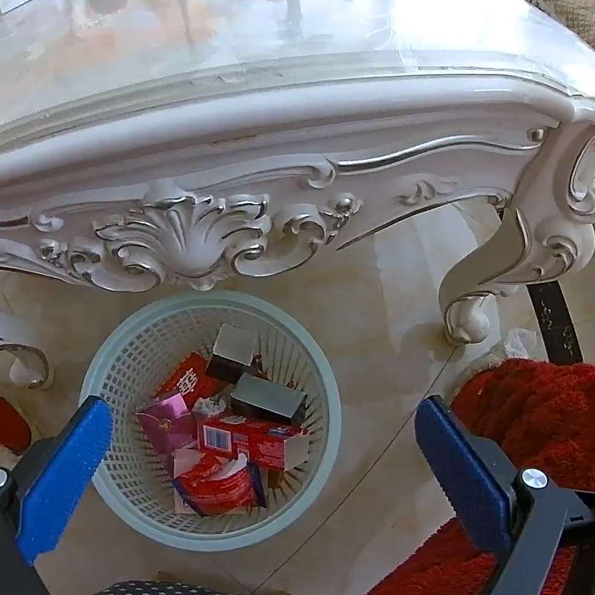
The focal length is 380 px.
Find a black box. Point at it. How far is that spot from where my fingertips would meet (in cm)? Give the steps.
Where the fingertips would meet: pixel (269, 396), depth ≈ 12.9 cm
Black box: pixel (261, 400), depth ≈ 38.5 cm
Ahead = object depth − fingertip depth = 38.5 − 12.9 = 25.6 cm
Right of the fingertips ≈ -0.6 cm
Down from the fingertips ≈ 7.7 cm
Distance = √(ahead² + right² + down²) = √(25.6² + (-0.6)² + 7.7²) = 26.7 cm
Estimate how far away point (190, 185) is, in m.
0.215
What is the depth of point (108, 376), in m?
0.357
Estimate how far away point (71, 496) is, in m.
0.073
